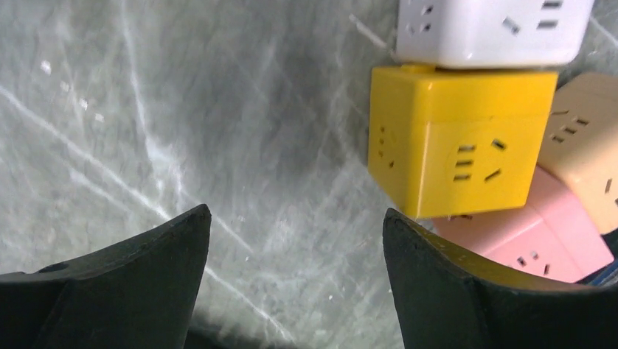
point (139, 311) or point (197, 221) in front: point (139, 311)
point (139, 311) to point (495, 69) dist: 147 mm
point (411, 180) observed depth: 132 mm
real distance point (549, 29) to point (88, 89): 198 mm
proximity winner point (88, 89) vs point (495, 69): point (495, 69)
depth reading for point (201, 163): 175 mm
camera-to-point (549, 29) distance: 114 mm
